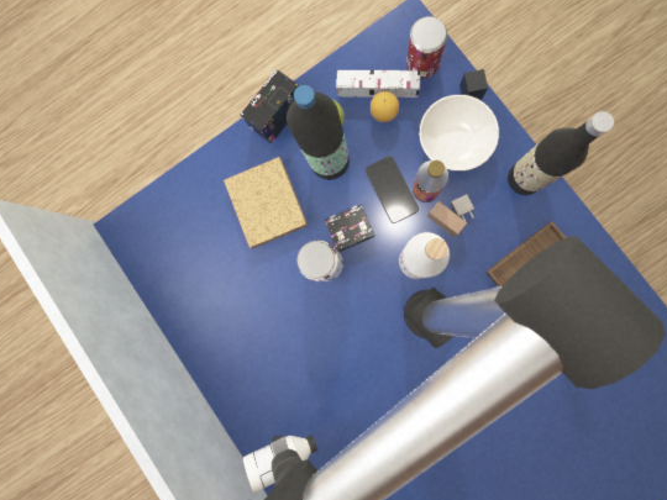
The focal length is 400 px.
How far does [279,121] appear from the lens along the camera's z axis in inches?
34.52

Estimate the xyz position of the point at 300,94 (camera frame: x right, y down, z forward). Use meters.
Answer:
(-0.048, -0.229, 0.589)

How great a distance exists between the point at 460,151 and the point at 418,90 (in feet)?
0.52

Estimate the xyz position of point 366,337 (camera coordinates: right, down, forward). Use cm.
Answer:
(7.1, 18.8, 85.2)

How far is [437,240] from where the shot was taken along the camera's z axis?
21.94 inches

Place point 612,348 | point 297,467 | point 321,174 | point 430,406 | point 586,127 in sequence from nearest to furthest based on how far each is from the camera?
point 612,348, point 430,406, point 297,467, point 586,127, point 321,174

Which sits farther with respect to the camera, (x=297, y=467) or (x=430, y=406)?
(x=297, y=467)

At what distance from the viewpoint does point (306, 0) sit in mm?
1760

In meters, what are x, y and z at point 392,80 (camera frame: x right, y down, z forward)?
(0.126, -0.365, 0.852)

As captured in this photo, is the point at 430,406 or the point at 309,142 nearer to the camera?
the point at 430,406

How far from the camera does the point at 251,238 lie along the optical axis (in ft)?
2.85

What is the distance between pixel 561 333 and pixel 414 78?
2.367 feet

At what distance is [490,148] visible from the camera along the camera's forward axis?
81.8cm

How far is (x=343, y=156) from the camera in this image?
31.58 inches

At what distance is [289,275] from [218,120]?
114.3 cm

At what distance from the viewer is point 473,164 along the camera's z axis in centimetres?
82.3

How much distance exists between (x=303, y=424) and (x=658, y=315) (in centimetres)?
77.9

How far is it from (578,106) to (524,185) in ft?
3.64

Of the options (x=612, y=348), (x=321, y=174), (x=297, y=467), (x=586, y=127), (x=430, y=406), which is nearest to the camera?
(x=612, y=348)

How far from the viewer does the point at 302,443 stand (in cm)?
73.4

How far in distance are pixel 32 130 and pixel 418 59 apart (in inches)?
72.00

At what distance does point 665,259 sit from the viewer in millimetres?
1495

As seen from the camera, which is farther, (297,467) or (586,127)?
(586,127)
